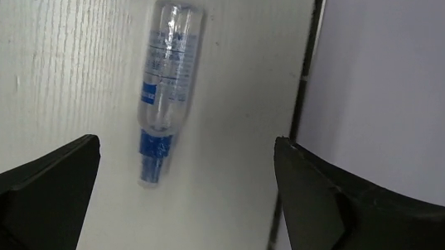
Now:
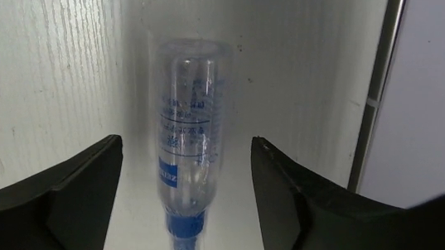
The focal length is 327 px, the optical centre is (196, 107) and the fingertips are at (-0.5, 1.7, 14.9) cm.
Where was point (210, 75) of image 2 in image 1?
[189, 22]
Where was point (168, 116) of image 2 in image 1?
[155, 45]
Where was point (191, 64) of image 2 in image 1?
[177, 10]
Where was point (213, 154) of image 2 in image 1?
[183, 92]
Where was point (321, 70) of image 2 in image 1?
[269, 45]
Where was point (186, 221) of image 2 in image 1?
[154, 140]
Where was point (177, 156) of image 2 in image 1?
[157, 77]
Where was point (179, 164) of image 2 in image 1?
[157, 84]
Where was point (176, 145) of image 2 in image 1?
[157, 68]
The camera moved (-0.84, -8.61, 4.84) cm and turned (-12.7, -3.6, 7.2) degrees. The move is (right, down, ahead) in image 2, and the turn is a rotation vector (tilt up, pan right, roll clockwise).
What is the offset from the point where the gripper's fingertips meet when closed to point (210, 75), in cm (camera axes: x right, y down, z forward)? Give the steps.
Same point in image 1: (189, 22)
Lens distortion: small
Without the rotation = (189, 22) rotated by (12.7, 3.6, -7.2) degrees = (194, -61)
Disparity in y = -61 − 75 = -136 px
Pixels from centre = -61 − 107 = -168 px
Depth = (focal length × move down − pixels from centre × move ahead) / disparity = (327 × (-8.61) − (-168) × 4.84) / (-136) = (-2815.47 − (-813.12)) / (-136) = -2002.35 / (-136) = 14.7 cm
Right of the camera = (x − centre x) × depth / focal length = (210 − 196) × 14.7 / 327 = 0.6 cm
Down from the camera = (y − centre y) × depth / focal length = (75 − 107) × 14.7 / 327 = -1.4 cm
Offset = (right, down, depth) − fingertips = (0.6, -1.4, 14.7) − (-0.5, 1.7, 14.9) = (1.1, -3.1, -0.2) cm
Between the fingers? no
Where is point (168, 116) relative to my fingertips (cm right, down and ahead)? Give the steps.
Same point in image 1: (155, 45)
Lens distortion: small
Without the rotation = (155, 45) rotated by (12.7, 3.6, -7.2) degrees = (161, -29)
Disparity in y = -29 − 116 = -145 px
Pixels from centre = -29 − 107 = -136 px
Depth = (focal length × move down − pixels from centre × move ahead) / disparity = (327 × (-8.61) − (-136) × 4.84) / (-145) = (-2815.47 − (-658.24)) / (-145) = -2157.23 / (-145) = 14.9 cm
Right of the camera = (x − centre x) × depth / focal length = (168 − 196) × 14.9 / 327 = -1.3 cm
Down from the camera = (y − centre y) × depth / focal length = (116 − 107) × 14.9 / 327 = 0.4 cm
Offset = (right, down, depth) − fingertips = (-1.3, 0.4, 14.9) − (-0.5, 1.7, 14.9) = (-0.8, -1.3, 0.0) cm
Between the fingers? maybe
